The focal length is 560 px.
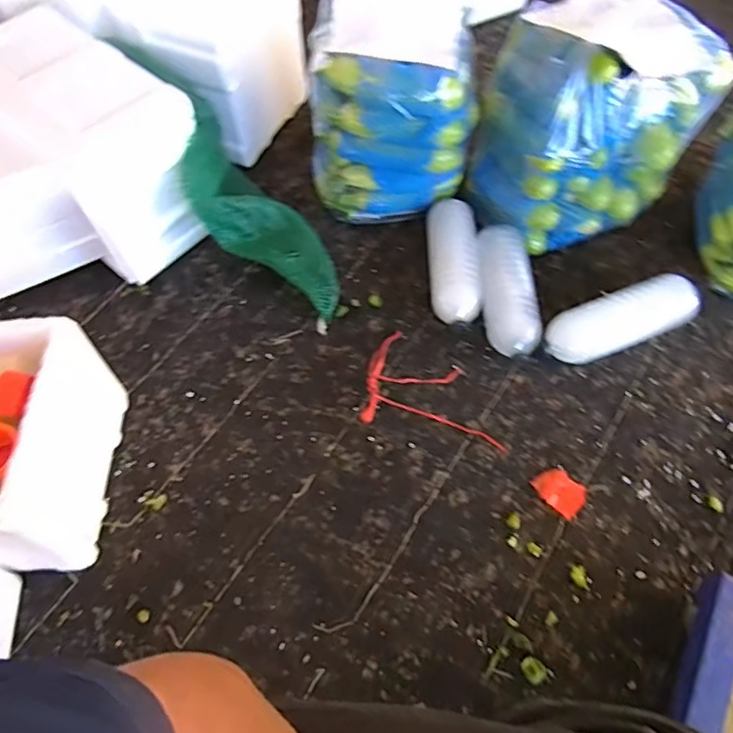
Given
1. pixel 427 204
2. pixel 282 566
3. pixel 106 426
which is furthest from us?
pixel 427 204

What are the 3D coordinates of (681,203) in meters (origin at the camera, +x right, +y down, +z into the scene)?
(0.640, -0.332, 1.138)

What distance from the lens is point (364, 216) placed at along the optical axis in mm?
1072

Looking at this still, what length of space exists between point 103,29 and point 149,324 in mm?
551

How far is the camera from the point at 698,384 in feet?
2.995

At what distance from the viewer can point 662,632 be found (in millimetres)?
738

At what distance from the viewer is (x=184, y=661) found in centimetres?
30.2

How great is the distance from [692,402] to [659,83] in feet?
1.592

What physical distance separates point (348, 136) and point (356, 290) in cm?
26.2

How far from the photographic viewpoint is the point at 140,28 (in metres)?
1.002

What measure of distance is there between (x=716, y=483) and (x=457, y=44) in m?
0.775

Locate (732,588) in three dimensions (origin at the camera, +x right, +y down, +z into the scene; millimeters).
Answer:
(432, 262, 670)

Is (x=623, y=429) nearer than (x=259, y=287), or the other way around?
(x=623, y=429)

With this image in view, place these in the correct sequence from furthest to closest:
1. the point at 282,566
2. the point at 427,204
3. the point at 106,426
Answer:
1. the point at 427,204
2. the point at 106,426
3. the point at 282,566

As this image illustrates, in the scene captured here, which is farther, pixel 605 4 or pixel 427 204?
pixel 427 204

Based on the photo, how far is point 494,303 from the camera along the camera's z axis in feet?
3.077

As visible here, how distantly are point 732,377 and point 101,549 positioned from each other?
3.324 ft

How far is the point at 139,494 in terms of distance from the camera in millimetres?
865

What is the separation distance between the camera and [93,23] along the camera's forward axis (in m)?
1.049

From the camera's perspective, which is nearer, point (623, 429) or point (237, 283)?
point (623, 429)

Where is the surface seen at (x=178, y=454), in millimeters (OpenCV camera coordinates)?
(-296, 139, 893)

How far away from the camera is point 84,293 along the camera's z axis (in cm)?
109.6

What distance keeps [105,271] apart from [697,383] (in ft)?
3.513
